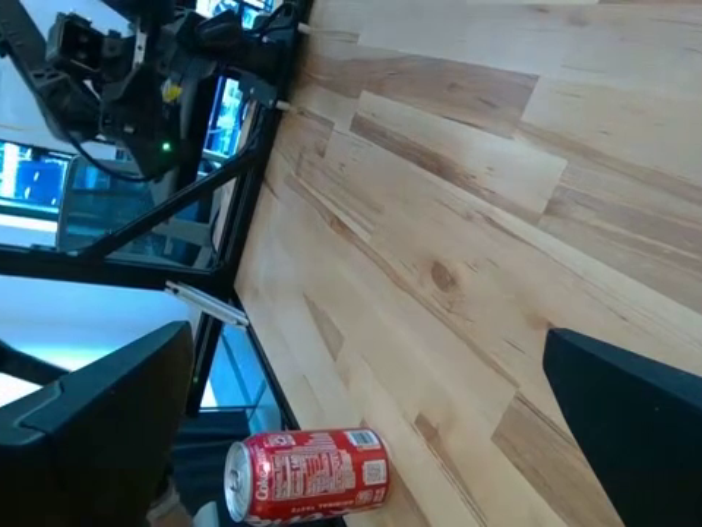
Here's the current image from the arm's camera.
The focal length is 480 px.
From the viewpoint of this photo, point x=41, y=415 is 2.4in away.
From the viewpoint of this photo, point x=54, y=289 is 120.8in away.
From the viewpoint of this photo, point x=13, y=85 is 94.3in away.
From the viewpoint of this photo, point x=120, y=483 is 2.9in away.
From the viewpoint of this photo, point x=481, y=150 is 13.8in away.
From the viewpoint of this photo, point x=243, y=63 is 25.7in away.
